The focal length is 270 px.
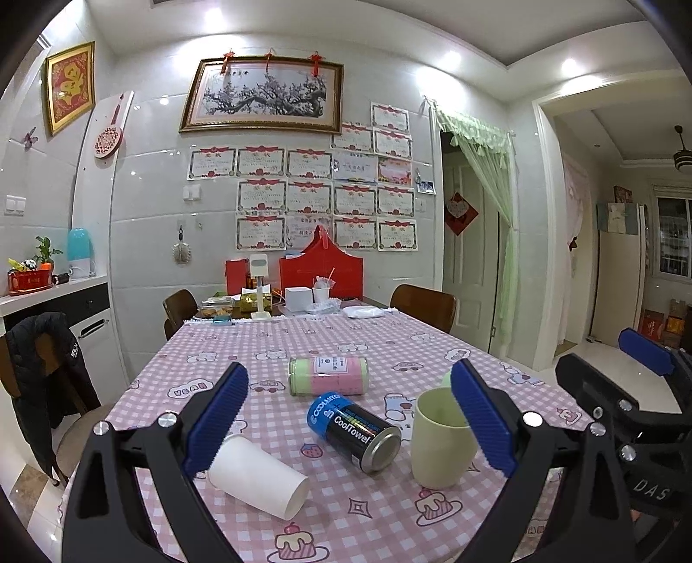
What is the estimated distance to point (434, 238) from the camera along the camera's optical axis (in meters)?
1.742

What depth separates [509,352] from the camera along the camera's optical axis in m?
2.188

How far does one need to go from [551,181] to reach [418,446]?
7.871 feet

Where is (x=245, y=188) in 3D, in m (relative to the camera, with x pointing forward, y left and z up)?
(1.324, 0.564, 0.559)

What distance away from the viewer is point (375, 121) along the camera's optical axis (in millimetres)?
1495

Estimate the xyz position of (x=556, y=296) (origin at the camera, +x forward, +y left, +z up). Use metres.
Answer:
(1.794, -1.803, -0.052)

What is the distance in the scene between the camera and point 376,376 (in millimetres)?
524

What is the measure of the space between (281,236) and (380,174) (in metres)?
0.722

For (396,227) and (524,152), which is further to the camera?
(524,152)

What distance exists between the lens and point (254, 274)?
914 mm

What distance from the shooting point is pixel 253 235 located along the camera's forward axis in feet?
4.527

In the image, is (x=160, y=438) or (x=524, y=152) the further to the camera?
(x=524, y=152)

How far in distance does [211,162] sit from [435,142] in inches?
59.11

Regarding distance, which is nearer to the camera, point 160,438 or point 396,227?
point 160,438

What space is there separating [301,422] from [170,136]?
65.00 inches

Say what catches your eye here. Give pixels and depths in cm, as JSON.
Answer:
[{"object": "white paper cup", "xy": [259, 476], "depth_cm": 19.2}]

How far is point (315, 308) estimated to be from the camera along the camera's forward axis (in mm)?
1034

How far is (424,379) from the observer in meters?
0.504
